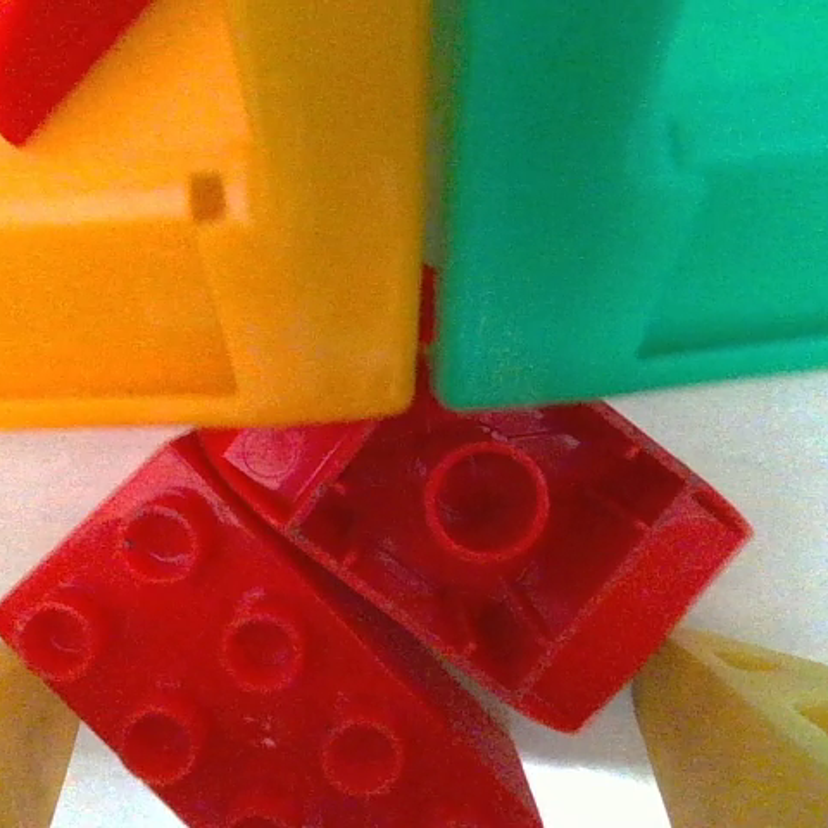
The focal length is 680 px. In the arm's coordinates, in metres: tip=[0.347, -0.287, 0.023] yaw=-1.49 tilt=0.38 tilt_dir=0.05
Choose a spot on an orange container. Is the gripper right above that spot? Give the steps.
Orange container: pixel (49, 294)
Going straight down, the gripper lands at: (355, 665)
Gap right in the picture ≈ -0.023 m
Gap up in the picture ≈ 0.047 m
Picture right, in the arm's axes = (cos(yaw), sin(yaw)) = (cos(-1.49), sin(-1.49)) = (0.081, -0.997)
Picture up, in the arm's axes = (-sin(yaw), cos(yaw)) = (0.997, 0.081)
Move = gap right × picture right + gap up × picture up = -0.023 × (0.081, -0.997) + 0.047 × (0.997, 0.081) = (0.045, 0.027) m
New position = tip + move = (0.347, -0.287) + (0.045, 0.027) = (0.392, -0.260) m
Distance to move = √(0.045² + 0.027²) = 0.052 m
Lined up (within 0.02 m)? 0.052 ≥ 0.02, so no
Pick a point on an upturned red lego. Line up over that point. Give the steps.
Upturned red lego: pixel (499, 535)
Going straight down, the gripper lands at: (355, 665)
Gap right in the picture ≈ 0.016 m
Gap up in the picture ≈ 0.023 m
Picture right, in the arm's axes = (cos(yaw), sin(yaw)) = (cos(-1.49), sin(-1.49)) = (0.081, -0.997)
Picture up, in the arm's axes = (-sin(yaw), cos(yaw)) = (0.997, 0.081)
Move = gap right × picture right + gap up × picture up = 0.016 × (0.081, -0.997) + 0.023 × (0.997, 0.081) = (0.024, -0.014) m
New position = tip + move = (0.347, -0.287) + (0.024, -0.014) = (0.371, -0.301) m
Distance to move = √(0.024² + (-0.014)²) = 0.028 m
Lined up before the move (within 0.02 m)? 0.028 ≥ 0.02, so no
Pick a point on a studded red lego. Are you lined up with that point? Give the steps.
Studded red lego: pixel (257, 673)
Going straight down, the gripper lands at: (355, 665)
Gap right in the picture ≈ -0.010 m
Gap up in the picture ≈ 0.007 m
Picture right, in the arm's axes = (cos(yaw), sin(yaw)) = (cos(-1.49), sin(-1.49)) = (0.081, -0.997)
Picture up, in the arm's axes = (-sin(yaw), cos(yaw)) = (0.997, 0.081)
Move = gap right × picture right + gap up × picture up = -0.010 × (0.081, -0.997) + 0.007 × (0.997, 0.081) = (0.006, 0.011) m
New position = tip + move = (0.347, -0.287) + (0.006, 0.011) = (0.353, -0.276) m
Distance to move = √(0.006² + 0.011²) = 0.013 m
Lined up (within 0.02 m)? 0.013 < 0.02, so yes
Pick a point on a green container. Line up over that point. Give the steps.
Green container: pixel (689, 173)
Going straight down, the gripper lands at: (355, 665)
Gap right in the picture ≈ 0.022 m
Gap up in the picture ≈ 0.053 m
Picture right, in the arm's axes = (cos(yaw), sin(yaw)) = (cos(-1.49), sin(-1.49)) = (0.081, -0.997)
Picture up, in the arm's axes = (-sin(yaw), cos(yaw)) = (0.997, 0.081)
Move = gap right × picture right + gap up × picture up = 0.022 × (0.081, -0.997) + 0.053 × (0.997, 0.081) = (0.055, -0.018) m
New position = tip + move = (0.347, -0.287) + (0.055, -0.018) = (0.402, -0.305) m
Distance to move = √(0.055² + (-0.018)²) = 0.058 m
Lined up before the move (within 0.02 m)? 0.058 ≥ 0.02, so no
